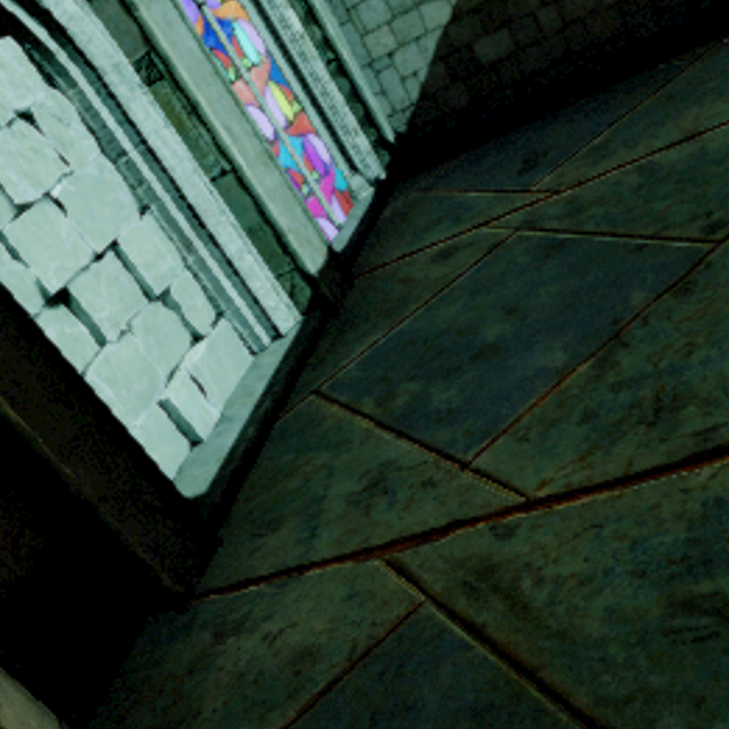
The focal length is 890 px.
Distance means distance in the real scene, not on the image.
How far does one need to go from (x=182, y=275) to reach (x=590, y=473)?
4.27m

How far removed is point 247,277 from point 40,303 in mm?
1895

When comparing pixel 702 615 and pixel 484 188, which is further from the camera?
pixel 484 188

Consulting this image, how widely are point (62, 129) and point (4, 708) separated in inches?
172

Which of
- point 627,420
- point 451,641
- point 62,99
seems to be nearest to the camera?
point 451,641

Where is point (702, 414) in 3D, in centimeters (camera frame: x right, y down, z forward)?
(168, 26, 423)

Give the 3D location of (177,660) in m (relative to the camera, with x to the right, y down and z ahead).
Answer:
(-1.00, 1.64, 4.97)

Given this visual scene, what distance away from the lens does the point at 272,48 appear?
972 centimetres

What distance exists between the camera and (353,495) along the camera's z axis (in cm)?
539

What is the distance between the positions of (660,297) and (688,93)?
3.54m

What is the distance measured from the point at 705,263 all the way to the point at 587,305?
784 mm

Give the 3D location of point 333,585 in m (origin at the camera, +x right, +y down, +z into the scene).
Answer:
(-0.14, 1.19, 4.76)

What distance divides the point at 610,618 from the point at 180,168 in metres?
5.29

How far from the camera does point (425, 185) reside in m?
9.95

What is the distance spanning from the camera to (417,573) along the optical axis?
4.44 meters

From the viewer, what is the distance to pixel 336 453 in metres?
5.94

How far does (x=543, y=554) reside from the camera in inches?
159

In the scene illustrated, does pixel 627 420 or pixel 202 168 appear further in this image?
pixel 202 168

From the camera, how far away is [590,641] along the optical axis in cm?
347

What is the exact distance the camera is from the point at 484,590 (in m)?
4.06

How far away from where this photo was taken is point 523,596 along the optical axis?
12.8ft

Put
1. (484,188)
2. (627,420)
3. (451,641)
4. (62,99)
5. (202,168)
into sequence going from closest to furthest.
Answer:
(451,641), (627,420), (62,99), (202,168), (484,188)
